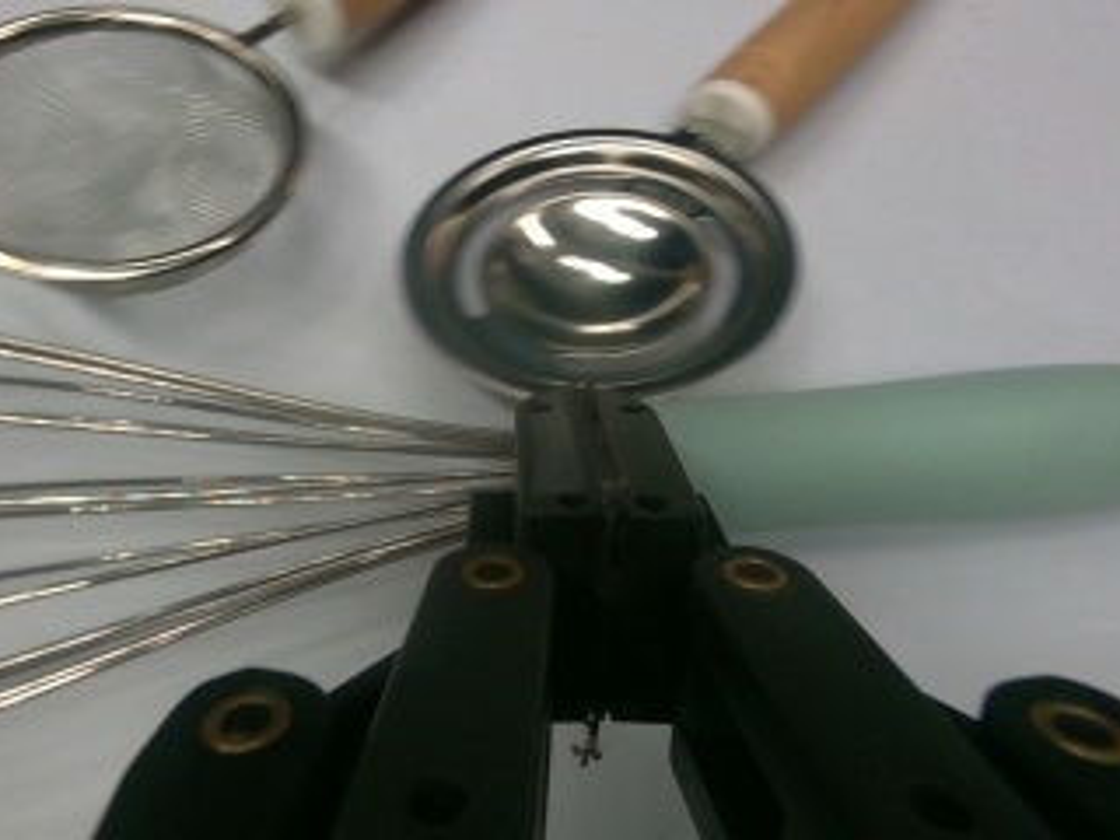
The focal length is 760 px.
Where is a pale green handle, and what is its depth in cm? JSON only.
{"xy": [1037, 442], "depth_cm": 12.6}
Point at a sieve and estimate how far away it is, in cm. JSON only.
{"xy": [99, 131], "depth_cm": 17.4}
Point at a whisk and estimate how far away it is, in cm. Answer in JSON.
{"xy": [407, 498], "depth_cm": 12.3}
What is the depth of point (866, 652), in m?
0.061
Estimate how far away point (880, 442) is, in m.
0.127
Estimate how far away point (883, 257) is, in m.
0.162
